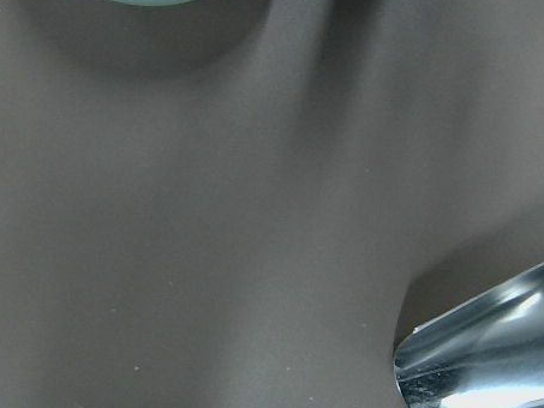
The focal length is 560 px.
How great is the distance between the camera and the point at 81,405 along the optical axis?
0.282 metres

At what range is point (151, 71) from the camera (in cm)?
27.6

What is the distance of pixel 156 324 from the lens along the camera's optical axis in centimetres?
28.0

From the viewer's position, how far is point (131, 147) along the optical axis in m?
0.277

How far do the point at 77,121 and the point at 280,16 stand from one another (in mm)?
114

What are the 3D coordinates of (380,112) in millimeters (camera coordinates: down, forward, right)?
(-46, 277, 55)

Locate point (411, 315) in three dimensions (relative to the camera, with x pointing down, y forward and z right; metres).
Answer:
(0.056, 0.280, 0.070)

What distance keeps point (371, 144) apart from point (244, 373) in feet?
0.429

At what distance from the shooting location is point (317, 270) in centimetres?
28.0

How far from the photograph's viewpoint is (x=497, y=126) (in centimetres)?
27.7

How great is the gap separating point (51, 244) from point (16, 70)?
3.47 inches

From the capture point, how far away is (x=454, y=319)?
26.3 cm

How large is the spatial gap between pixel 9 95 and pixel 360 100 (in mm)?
175

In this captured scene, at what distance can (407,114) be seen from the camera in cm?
27.7

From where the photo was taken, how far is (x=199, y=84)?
10.87 inches

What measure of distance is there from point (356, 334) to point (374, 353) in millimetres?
13

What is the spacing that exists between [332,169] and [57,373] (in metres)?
0.169

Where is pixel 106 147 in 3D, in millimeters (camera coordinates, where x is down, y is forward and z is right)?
(-28, 277, -82)
